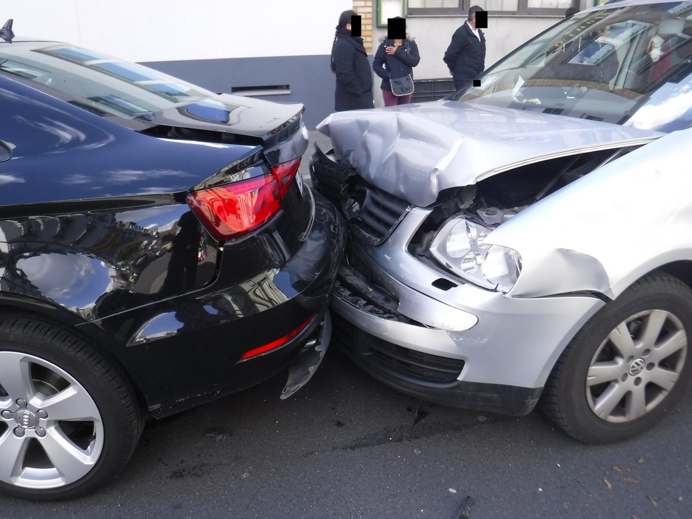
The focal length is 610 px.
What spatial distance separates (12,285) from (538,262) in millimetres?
1743

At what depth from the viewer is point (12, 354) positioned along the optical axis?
6.73 feet

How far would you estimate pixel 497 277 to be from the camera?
2.23 m

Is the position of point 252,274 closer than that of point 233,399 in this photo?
Yes

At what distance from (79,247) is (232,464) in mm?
1088

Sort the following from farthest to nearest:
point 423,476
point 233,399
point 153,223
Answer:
point 233,399 > point 423,476 > point 153,223

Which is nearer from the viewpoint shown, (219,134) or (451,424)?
(219,134)

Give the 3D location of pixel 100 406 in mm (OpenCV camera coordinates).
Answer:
(-855, 512, 2115)

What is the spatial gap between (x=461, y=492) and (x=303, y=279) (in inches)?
39.4

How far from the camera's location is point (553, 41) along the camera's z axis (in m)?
3.75

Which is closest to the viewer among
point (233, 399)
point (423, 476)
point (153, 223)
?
point (153, 223)

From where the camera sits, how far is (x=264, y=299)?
84.6 inches

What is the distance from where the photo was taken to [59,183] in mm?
1967

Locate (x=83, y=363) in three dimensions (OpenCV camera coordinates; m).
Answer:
(-0.88, 0.35, 2.05)

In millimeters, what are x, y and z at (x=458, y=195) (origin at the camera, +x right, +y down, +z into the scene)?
(498, -283, 2703)

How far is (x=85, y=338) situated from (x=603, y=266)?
5.89ft

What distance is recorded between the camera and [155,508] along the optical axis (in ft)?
7.45

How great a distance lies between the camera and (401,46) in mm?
7180

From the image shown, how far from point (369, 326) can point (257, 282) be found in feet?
1.89

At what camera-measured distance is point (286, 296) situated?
2189mm

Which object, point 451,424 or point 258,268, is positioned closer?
point 258,268

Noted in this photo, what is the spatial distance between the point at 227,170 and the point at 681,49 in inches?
93.5

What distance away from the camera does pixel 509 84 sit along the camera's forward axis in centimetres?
369
